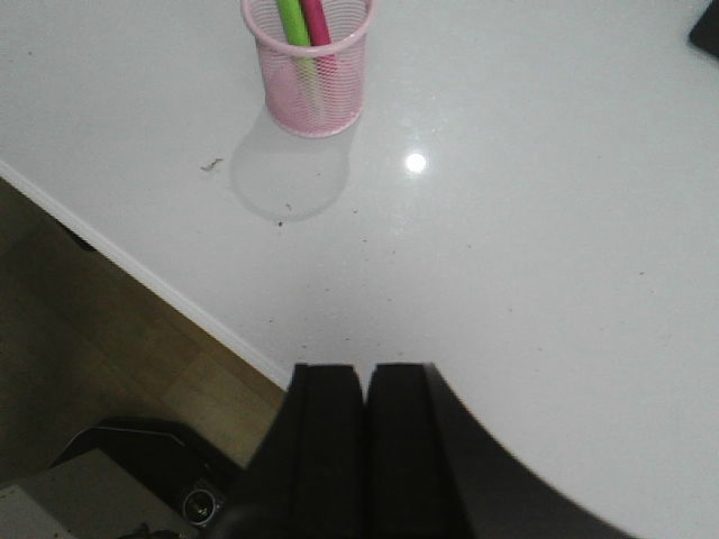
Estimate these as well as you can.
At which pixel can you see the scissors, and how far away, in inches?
scissors not visible
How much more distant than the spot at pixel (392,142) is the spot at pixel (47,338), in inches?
about 27.6 in
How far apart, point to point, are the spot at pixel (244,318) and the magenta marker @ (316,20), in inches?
about 8.5 in
